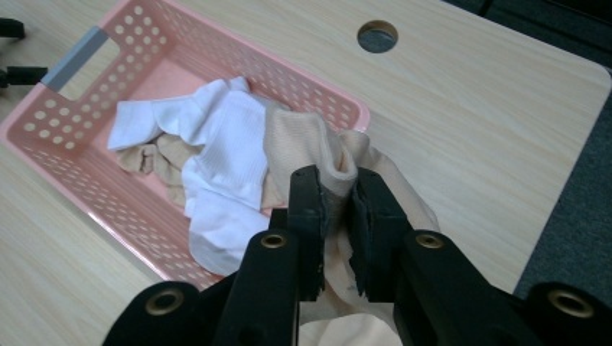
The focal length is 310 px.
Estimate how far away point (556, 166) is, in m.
0.32
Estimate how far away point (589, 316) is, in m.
0.05
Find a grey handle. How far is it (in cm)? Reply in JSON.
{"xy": [94, 39], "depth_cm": 32.0}
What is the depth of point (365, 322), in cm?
29.5
